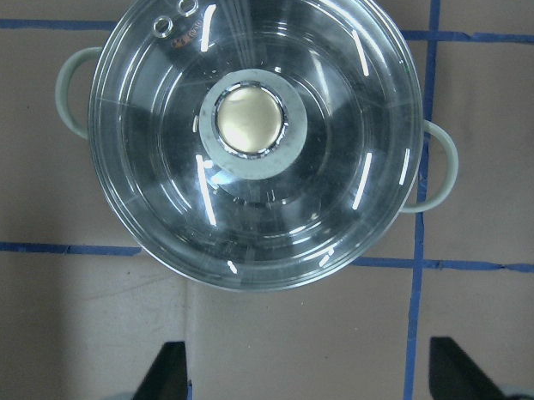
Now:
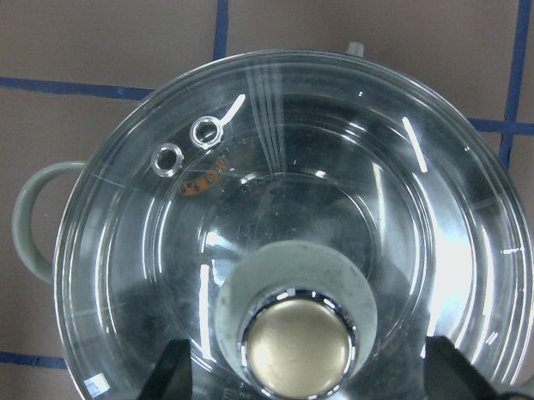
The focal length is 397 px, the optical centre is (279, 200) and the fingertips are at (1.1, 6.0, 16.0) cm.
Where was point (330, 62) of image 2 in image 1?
out of view
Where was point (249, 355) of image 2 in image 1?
[218, 121]
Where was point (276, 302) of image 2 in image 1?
[235, 88]
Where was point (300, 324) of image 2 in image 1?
[249, 100]
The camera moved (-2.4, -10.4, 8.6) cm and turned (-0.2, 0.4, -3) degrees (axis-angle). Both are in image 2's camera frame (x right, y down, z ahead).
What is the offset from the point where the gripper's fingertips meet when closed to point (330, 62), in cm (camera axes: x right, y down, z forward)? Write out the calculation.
Same point in image 1: out of view, so can't triangulate
Depth ≈ 18.9 cm
Right of the camera = (x − centre x) × depth ÷ focal length = (330 − 279) × 18.9 ÷ 397 = 2.4 cm
Down from the camera = (y − centre y) × depth ÷ focal length = (62 − 200) × 18.9 ÷ 397 = -6.6 cm
Offset = (right, down, depth) − fingertips = (2.4, -6.6, 18.9) − (1.1, 6.0, 16.0) = (1.3, -12.6, 2.9) cm
Between the fingers? no
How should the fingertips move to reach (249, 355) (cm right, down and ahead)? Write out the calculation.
Same point in image 1: (218, 121)
Lens distortion: small
Without the rotation = (218, 121) rotated by (0.2, -0.4, 3) degrees = (219, 116)
Disparity in y = 116 − 355 = -239 px
Pixels from centre = 116 − 200 = -84 px
Depth = (focal length × move down − pixels from centre × move ahead) ÷ disparity = (397 × (-10.4) − (-84) × 8.6) ÷ (-239) = (-4128.8 − (-722.4)) ÷ (-239) = -3406.4 ÷ (-239) = 14.3 cm
Right of the camera = (x − centre x) × depth ÷ focal length = (249 − 279) × 14.3 ÷ 397 = -1.1 cm
Down from the camera = (y − centre y) × depth ÷ focal length = (355 − 200) × 14.3 ÷ 397 = 5.6 cm
Offset = (right, down, depth) − fingertips = (-1.1, 5.6, 14.3) − (1.1, 6.0, 16.0) = (-2.2, -0.4, -1.7) cm
Between the fingers? maybe
